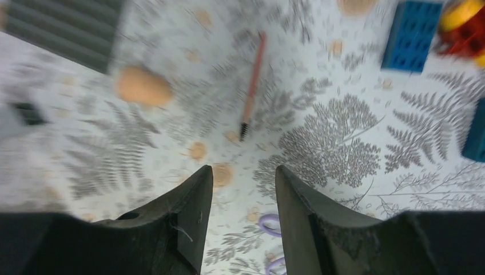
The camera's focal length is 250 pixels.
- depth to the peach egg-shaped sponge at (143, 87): 250 mm
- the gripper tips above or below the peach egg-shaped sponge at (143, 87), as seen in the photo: below
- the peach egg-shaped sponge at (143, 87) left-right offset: 102 mm left
